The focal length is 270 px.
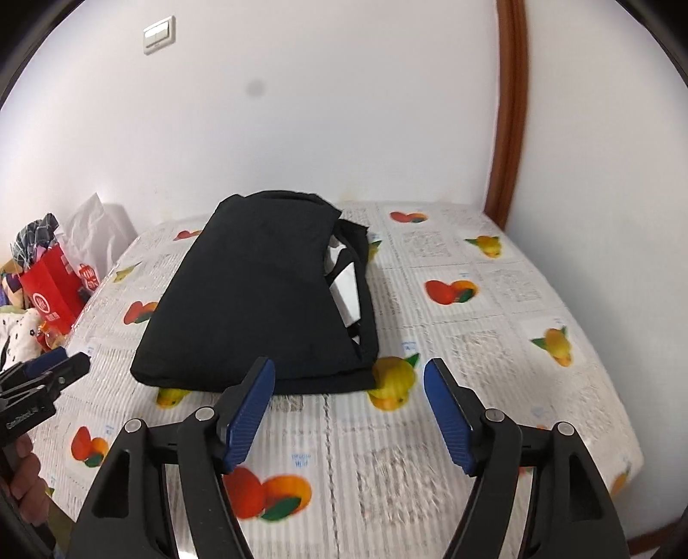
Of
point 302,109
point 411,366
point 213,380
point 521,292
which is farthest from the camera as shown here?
point 302,109

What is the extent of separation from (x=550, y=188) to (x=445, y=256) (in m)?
0.307

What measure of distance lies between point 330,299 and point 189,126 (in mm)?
515

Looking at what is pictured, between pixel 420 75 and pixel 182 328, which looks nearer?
pixel 182 328

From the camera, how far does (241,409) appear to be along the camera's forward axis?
0.080m

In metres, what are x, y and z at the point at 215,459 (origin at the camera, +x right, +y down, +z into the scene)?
(-0.039, 0.049, 0.061)

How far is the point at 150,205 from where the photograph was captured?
20.21 inches

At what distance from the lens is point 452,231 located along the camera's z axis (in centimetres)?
49.4

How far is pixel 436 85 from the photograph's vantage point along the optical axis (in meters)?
0.425

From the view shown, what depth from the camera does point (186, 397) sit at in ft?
0.727

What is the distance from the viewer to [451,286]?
0.371 metres

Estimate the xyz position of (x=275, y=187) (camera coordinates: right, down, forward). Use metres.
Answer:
(-0.163, -0.244, 0.562)

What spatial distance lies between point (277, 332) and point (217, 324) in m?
0.060

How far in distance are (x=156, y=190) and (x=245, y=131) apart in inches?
10.62

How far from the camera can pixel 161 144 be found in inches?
16.70

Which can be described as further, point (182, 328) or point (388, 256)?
point (388, 256)

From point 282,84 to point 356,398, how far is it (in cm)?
56.4

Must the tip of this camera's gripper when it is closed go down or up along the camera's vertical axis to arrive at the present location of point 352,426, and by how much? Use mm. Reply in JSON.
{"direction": "down", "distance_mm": 80}

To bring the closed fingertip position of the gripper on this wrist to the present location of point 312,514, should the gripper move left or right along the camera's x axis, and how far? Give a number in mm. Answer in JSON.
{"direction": "left", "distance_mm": 28}

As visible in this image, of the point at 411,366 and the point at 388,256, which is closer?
the point at 411,366

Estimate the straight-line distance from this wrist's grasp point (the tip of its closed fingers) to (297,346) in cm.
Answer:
10.9

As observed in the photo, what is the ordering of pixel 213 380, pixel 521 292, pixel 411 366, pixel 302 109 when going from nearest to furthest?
1. pixel 213 380
2. pixel 411 366
3. pixel 521 292
4. pixel 302 109

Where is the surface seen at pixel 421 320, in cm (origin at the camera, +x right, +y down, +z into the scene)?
(9.3, 3.3, 32.0)

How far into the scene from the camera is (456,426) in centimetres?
8.0

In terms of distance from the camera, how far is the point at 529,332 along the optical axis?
29.4 cm

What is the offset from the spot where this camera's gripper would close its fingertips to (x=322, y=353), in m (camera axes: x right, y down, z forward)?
(-0.022, 0.014, 0.093)

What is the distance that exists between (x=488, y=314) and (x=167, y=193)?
0.710 meters
